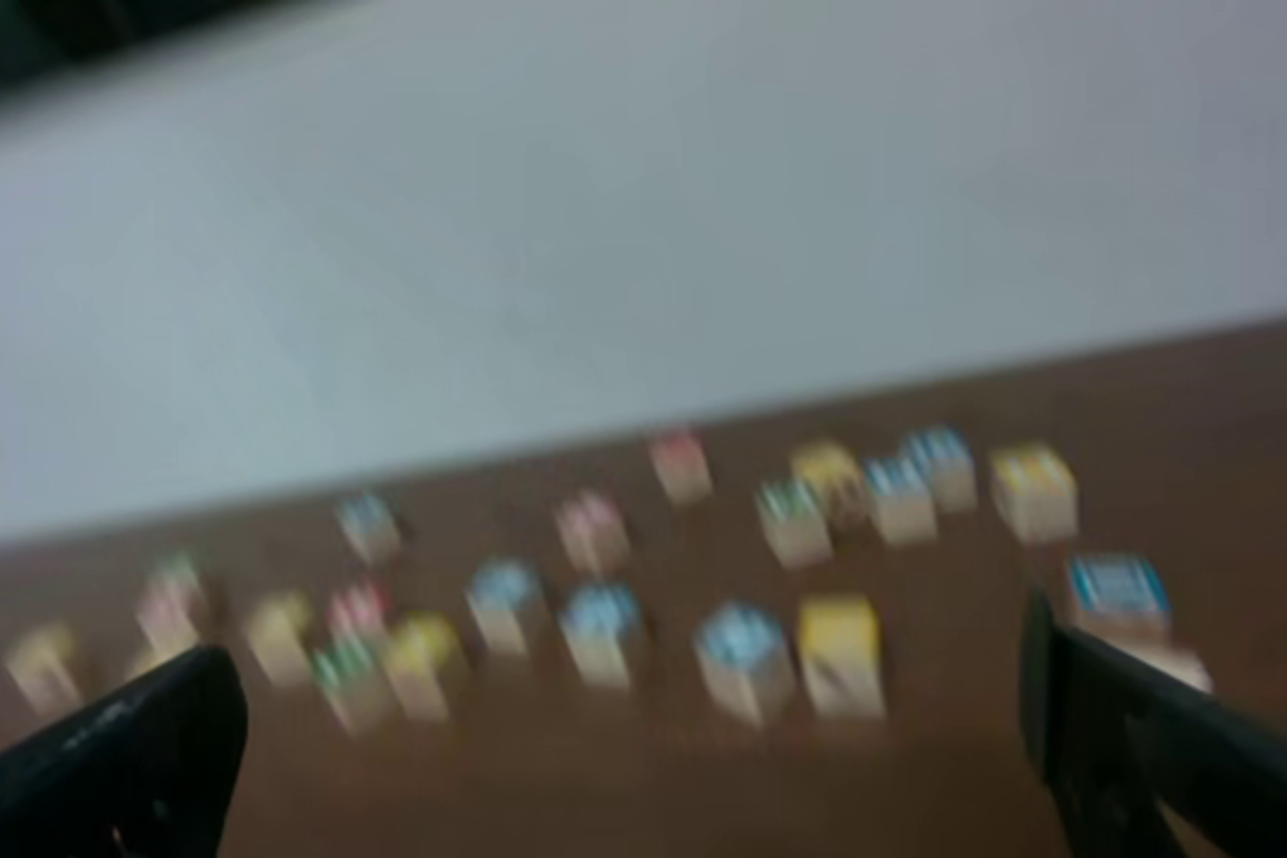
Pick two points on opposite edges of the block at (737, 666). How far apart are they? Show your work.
True span ≈ 3.9 cm
Endpoints: (704, 678), (785, 651)
Span in the image = √((785 − 704)² + (678 − 651)²) = 85 px
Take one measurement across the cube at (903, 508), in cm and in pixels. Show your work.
True span ≈ 4.9 cm
Endpoints: (896, 457), (908, 542)
Span in the image = √((908 − 896)² + (542 − 457)²) = 86 px
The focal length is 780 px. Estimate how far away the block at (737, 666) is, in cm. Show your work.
Depth = focal length × true span ÷ span in the image = 780 × 3.9 ÷ 85 = 35.8 cm
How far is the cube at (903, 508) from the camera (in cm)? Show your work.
Depth = focal length × true span ÷ span in the image = 780 × 4.9 ÷ 86 = 44.4 cm
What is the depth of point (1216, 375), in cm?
50.8
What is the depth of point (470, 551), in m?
0.54
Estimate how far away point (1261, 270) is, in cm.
55.3
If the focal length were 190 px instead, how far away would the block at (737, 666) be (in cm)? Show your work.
Depth = focal length × true span ÷ span in the image = 190 × 3.9 ÷ 85 = 8.7 cm
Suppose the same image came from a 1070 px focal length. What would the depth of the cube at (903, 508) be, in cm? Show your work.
Depth = focal length × true span ÷ span in the image = 1070 × 4.9 ÷ 86 = 61.0 cm
